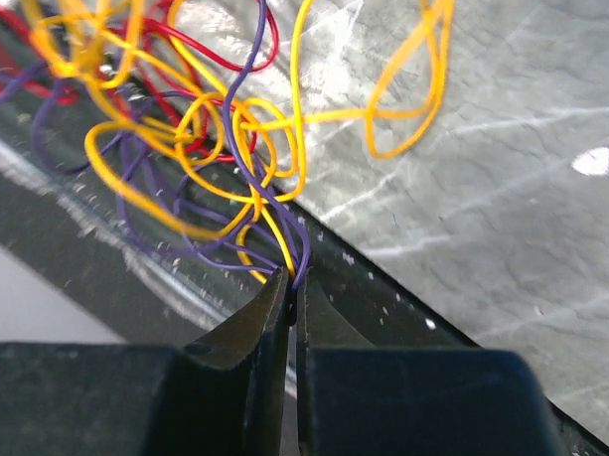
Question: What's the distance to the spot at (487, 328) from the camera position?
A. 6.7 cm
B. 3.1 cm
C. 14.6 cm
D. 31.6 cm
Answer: C

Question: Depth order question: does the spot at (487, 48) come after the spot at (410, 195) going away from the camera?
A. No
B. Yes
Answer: A

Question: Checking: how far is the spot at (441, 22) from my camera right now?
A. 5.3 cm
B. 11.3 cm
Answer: B

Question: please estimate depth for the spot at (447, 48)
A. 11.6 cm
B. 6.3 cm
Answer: A

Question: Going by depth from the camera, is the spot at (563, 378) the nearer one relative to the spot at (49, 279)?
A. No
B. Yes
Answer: B

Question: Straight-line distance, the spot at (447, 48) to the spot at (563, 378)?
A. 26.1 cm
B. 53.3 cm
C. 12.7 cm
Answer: C

